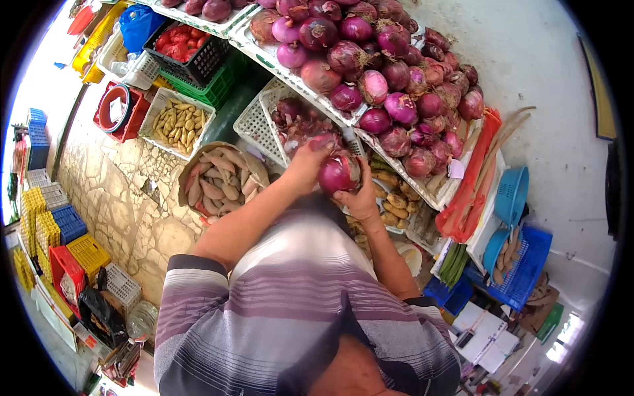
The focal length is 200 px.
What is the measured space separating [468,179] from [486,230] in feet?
1.432

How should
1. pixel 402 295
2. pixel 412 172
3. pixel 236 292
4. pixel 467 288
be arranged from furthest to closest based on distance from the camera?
pixel 467 288
pixel 412 172
pixel 402 295
pixel 236 292

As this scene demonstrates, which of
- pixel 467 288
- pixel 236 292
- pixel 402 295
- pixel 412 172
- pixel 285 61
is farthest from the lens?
pixel 467 288

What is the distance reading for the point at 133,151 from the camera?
3.374 feet

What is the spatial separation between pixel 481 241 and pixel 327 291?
1.115 meters

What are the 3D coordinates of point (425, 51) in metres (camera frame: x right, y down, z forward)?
(0.414, -0.507, 0.522)

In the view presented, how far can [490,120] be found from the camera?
2.044 feet

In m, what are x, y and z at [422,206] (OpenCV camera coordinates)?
(0.744, 0.104, 1.229)

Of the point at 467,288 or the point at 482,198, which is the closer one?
the point at 482,198

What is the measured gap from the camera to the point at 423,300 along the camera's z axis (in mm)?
328

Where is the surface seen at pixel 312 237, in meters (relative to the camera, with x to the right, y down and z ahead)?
(0.001, 0.082, 0.347)

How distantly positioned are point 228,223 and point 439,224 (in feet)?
2.714

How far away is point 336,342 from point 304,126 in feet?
2.690

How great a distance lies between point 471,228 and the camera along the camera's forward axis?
0.734m

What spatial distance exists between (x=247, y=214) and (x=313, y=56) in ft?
1.373

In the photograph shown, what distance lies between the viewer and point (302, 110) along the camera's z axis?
2.888 feet

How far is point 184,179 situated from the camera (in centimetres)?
86.6

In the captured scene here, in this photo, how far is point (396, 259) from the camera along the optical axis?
42.3 cm

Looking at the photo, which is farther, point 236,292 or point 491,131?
point 491,131

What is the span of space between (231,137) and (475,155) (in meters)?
1.297

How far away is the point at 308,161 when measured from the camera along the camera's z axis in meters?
0.410

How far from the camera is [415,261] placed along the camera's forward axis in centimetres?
131.5
